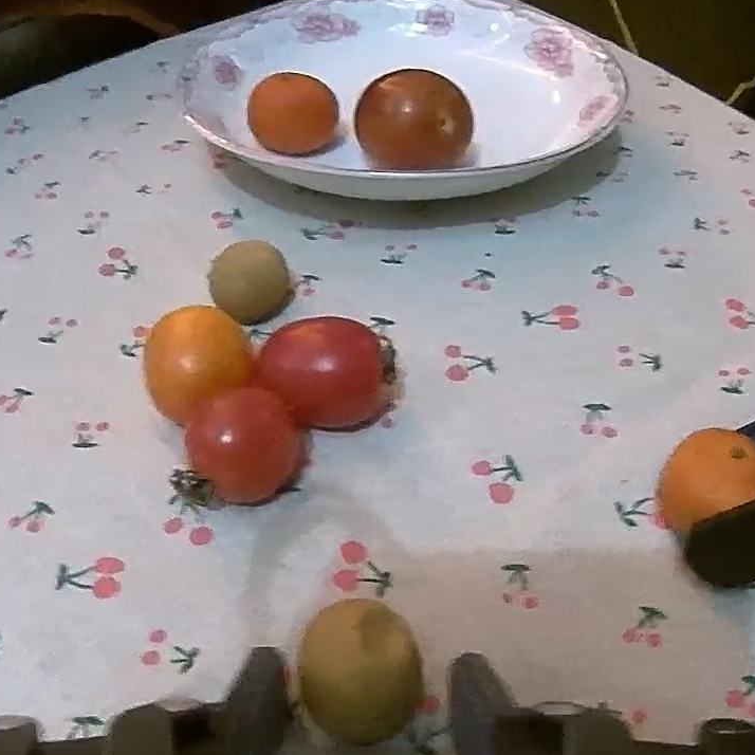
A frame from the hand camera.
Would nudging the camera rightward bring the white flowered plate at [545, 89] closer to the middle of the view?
yes
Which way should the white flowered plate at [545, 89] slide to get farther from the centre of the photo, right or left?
right
